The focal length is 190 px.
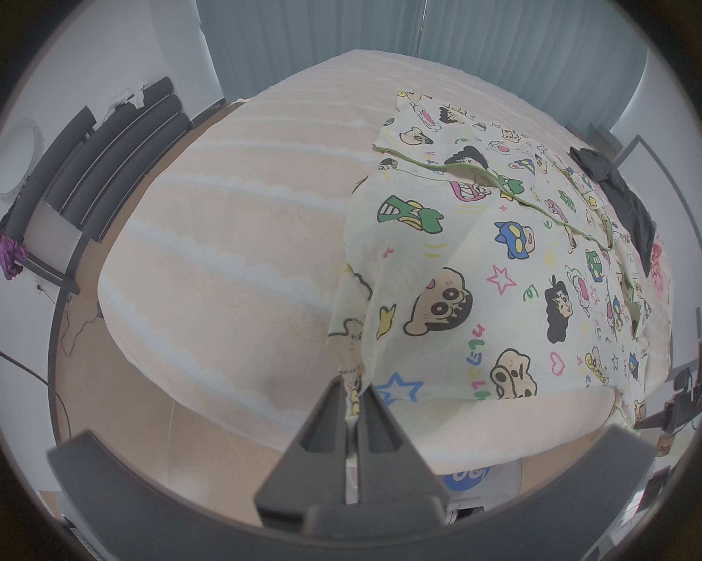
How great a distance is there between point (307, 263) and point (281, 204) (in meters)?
0.063

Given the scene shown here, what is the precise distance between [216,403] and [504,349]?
200 mm

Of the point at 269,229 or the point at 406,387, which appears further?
the point at 269,229

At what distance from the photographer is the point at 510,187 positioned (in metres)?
0.158

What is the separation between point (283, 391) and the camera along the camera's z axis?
101 mm

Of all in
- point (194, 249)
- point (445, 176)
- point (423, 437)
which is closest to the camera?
point (423, 437)

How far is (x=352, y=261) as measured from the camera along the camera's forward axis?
0.350ft

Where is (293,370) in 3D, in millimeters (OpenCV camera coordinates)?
(-34, 55, 105)

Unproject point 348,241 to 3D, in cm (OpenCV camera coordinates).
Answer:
(-0.1, -2.3, 11.3)

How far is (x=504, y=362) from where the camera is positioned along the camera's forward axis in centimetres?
10.3

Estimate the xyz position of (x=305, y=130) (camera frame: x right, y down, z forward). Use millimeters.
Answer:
(-58, -193, 200)

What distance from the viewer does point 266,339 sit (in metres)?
0.111

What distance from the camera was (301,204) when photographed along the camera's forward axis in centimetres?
14.8

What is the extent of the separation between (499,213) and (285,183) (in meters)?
0.202

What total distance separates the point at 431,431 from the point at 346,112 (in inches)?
14.59

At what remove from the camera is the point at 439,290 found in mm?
116

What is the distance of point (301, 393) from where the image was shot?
0.101 metres

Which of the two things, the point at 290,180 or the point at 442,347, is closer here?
the point at 442,347

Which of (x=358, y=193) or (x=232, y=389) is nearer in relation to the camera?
(x=232, y=389)

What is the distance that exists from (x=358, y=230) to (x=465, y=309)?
8.8 cm

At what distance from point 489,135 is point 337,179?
0.295 metres

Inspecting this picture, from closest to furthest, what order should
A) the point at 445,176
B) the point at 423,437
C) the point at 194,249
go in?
the point at 423,437 < the point at 194,249 < the point at 445,176

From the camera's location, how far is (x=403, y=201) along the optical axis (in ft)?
0.442
